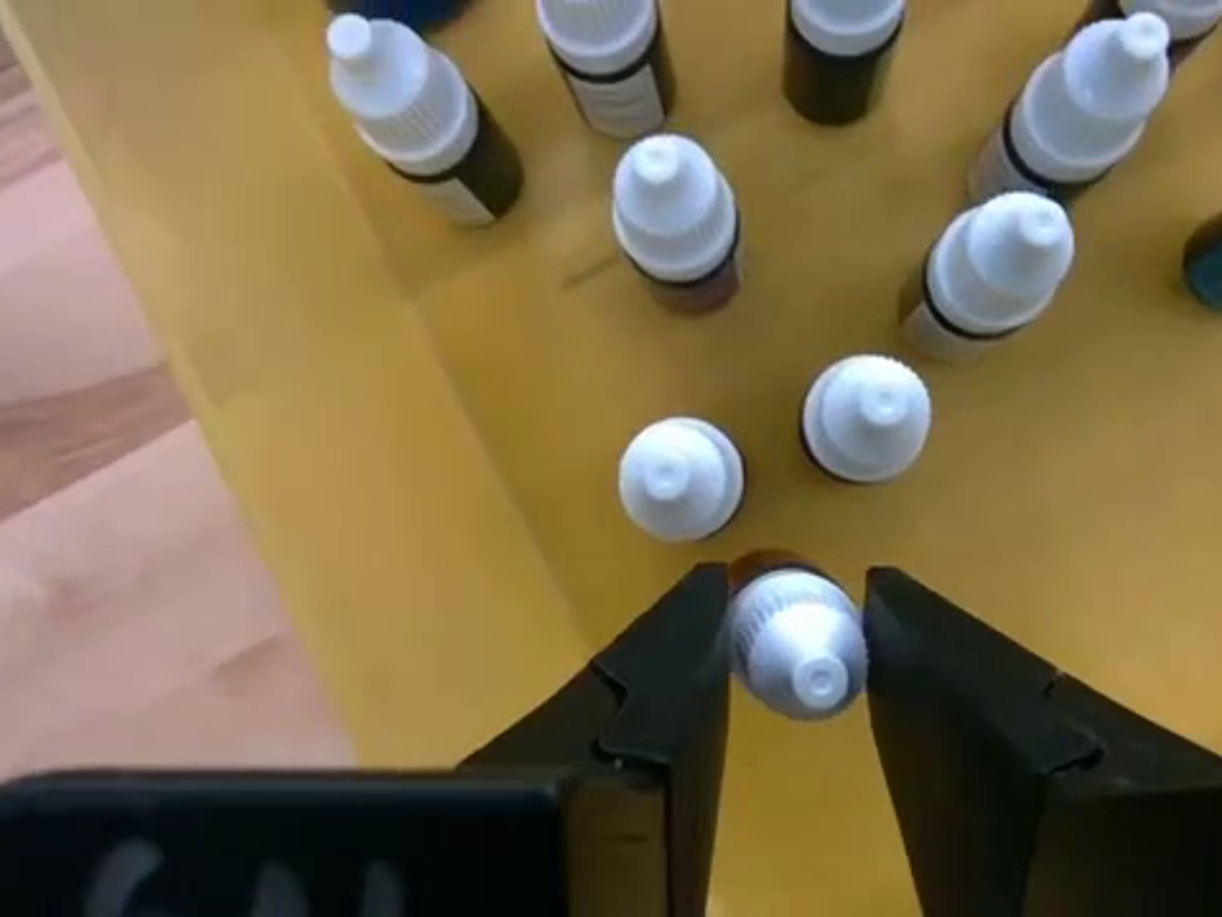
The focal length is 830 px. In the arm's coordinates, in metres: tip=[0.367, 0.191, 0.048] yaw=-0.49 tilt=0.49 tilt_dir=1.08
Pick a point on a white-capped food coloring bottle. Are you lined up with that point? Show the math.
White-capped food coloring bottle: at (795, 640)
Where the gripper would land: (810, 609)
Offset right in the image ~ -0.003 m
Offset up in the image ~ -0.004 m
Image right, in the arm's axes = (cos(yaw), sin(yaw)) = (cos(-0.49), sin(-0.49)) = (0.882, -0.471)
Image up, in the arm's axes = (-sin(yaw), cos(yaw)) = (0.471, 0.882)
Move = offset right * image right + offset up * image up = -0.003 * (0.882, -0.471) + (-0.004) * (0.471, 0.882) = (-0.005, -0.002) m
Target = tip + move = (0.367, 0.191) + (-0.005, -0.002) = (0.362, 0.189) m
Distance to move = sqrt((-0.005)**2 + (-0.002)**2) = 0.005 m
Lined up (within 0.02 m)? 0.005 < 0.02, so yes
